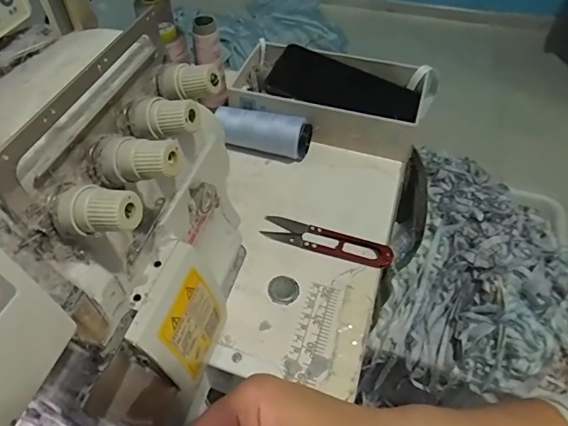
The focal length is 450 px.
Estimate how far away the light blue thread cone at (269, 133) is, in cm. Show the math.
Edges: (215, 114), (311, 137)
True size ~ 10.9 cm
Size in pixels = sqrt((311 - 215)**2 + (137 - 114)**2) = 99 px
Depth = focal length * true size / size in pixels = 450 * 10.9 / 99 = 49.5 cm
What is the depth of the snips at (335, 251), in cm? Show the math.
Edges: (266, 219), (394, 255)
True size ~ 12.1 cm
Size in pixels = sqrt((394 - 266)**2 + (255 - 219)**2) = 133 px
Depth = focal length * true size / size in pixels = 450 * 12.1 / 133 = 40.9 cm
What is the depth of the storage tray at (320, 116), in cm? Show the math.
Edges: (236, 74), (423, 115)
True size ~ 22.3 cm
Size in pixels = sqrt((423 - 236)**2 + (115 - 74)**2) = 191 px
Depth = focal length * true size / size in pixels = 450 * 22.3 / 191 = 52.5 cm
